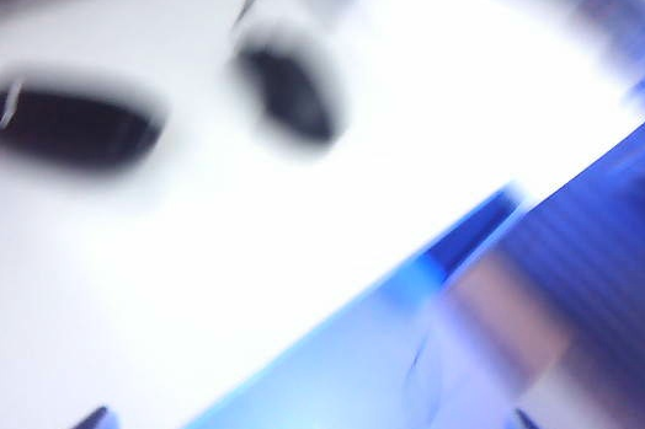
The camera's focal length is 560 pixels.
[INFO] grip width for the black mouse at <293, 100>: 41mm.
[INFO] distance from camera to the black mouse at <293, 100>: 404mm.
